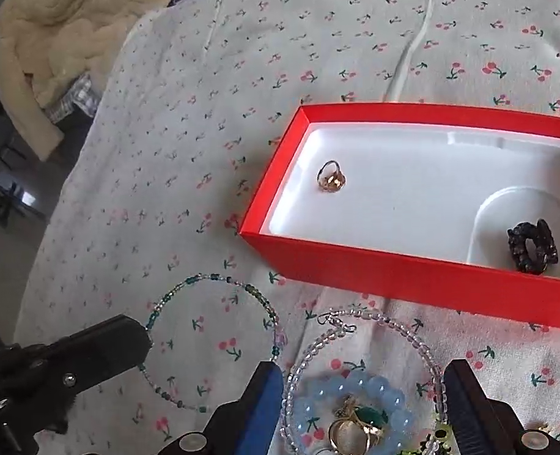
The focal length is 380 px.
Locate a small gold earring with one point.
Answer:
(539, 428)

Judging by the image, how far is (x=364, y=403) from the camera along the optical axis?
0.566 feet

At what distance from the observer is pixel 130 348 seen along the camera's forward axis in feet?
0.455

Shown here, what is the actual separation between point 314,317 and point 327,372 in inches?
1.30

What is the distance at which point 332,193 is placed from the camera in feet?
0.674

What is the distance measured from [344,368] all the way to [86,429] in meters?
0.236

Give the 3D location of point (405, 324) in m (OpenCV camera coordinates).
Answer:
(0.065, 0.051, 0.184)

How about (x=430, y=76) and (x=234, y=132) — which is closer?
(x=430, y=76)

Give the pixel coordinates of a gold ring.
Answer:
(331, 178)

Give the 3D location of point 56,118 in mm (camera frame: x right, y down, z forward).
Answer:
(-694, -340, 972)

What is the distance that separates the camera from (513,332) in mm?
151

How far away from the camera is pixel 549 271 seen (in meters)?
0.131

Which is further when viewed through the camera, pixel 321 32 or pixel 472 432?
pixel 321 32

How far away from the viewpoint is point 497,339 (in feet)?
0.505

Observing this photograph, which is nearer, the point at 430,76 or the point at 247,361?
the point at 247,361

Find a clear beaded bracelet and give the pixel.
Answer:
(362, 393)

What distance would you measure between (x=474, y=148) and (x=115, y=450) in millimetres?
315

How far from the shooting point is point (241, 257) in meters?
0.253

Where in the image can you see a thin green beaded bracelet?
[216, 332]

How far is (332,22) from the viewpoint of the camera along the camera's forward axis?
13.89 inches

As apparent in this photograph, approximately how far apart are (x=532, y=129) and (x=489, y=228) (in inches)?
2.36

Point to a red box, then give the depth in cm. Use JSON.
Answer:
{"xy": [412, 274], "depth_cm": 15.5}
